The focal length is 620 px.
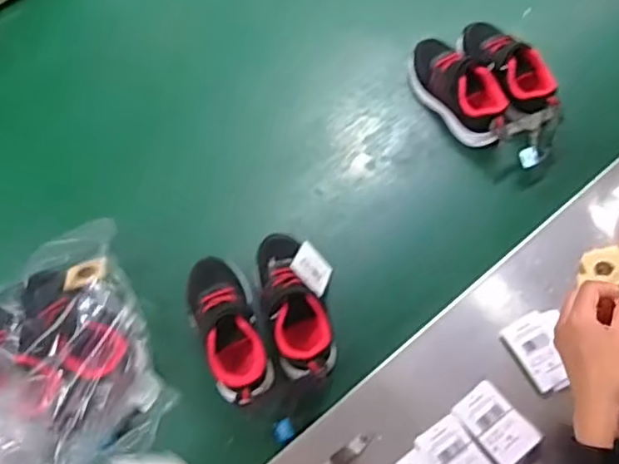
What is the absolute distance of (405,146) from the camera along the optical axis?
831 mm

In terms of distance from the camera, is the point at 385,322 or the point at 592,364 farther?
the point at 385,322

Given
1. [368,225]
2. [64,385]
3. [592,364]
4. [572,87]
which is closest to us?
[592,364]

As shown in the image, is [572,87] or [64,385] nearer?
[64,385]

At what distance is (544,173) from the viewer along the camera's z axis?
2.607 feet

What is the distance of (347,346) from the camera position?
2.320ft

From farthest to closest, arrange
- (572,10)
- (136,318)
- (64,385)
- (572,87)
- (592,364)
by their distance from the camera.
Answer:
(572,10)
(572,87)
(136,318)
(64,385)
(592,364)

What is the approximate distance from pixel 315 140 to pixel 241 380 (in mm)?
342

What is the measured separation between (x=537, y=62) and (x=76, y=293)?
0.63 m

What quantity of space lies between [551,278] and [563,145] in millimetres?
206

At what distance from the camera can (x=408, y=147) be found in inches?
32.66

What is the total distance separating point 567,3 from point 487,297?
0.59m

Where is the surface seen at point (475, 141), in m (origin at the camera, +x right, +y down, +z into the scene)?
(0.219, -0.119, 0.814)

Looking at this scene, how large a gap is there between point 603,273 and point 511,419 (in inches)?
8.29

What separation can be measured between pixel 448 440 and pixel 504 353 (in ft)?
0.39

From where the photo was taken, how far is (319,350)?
0.67 m

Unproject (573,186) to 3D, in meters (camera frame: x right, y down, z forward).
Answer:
(0.329, -0.056, 0.769)

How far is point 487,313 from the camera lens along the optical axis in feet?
2.29

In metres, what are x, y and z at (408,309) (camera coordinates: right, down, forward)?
(0.115, 0.091, 0.719)

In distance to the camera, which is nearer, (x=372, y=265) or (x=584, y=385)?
(x=584, y=385)

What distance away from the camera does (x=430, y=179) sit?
813 mm

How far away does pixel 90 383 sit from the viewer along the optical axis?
2.051ft

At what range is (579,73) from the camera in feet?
3.02
